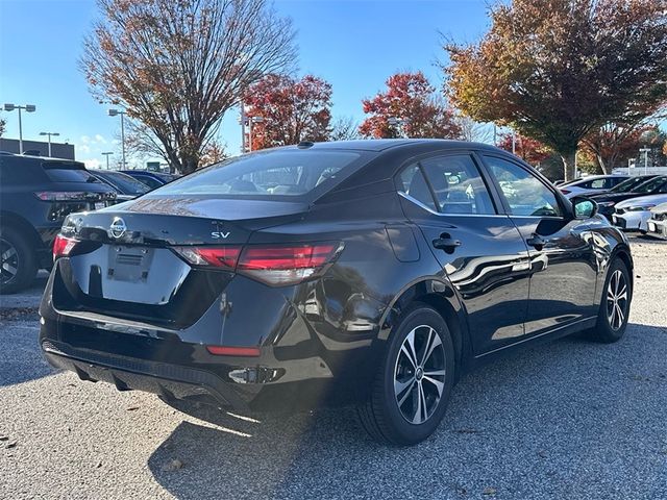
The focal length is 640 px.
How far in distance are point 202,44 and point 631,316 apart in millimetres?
16881

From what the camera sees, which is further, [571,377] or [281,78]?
[281,78]

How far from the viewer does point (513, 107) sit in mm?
19609

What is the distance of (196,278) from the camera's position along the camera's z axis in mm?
2828

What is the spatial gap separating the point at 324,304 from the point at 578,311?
276cm

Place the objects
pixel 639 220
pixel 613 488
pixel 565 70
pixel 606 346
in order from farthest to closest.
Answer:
pixel 565 70
pixel 639 220
pixel 606 346
pixel 613 488

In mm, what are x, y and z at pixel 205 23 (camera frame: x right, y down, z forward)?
(-3952, -7017, 19766)

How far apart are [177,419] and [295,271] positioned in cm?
155

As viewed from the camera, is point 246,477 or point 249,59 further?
point 249,59

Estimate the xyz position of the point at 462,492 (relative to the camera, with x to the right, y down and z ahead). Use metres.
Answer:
(0.58, 1.10, 2.90)

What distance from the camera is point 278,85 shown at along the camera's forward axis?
27031mm

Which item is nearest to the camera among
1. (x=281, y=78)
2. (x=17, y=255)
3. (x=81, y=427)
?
(x=81, y=427)

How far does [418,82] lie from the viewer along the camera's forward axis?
34812 mm

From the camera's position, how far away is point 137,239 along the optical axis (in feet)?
9.80

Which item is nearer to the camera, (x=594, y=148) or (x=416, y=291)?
(x=416, y=291)

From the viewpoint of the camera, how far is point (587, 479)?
3.01 meters

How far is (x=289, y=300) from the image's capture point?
2768 millimetres

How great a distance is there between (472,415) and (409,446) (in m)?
0.66

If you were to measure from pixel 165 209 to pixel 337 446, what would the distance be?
1525 millimetres

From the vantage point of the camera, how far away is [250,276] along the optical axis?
2.76m

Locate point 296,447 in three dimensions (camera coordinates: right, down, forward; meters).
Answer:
(-0.20, 1.05, 3.39)

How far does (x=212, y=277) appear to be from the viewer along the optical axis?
2.80m

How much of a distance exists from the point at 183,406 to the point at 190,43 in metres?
17.9
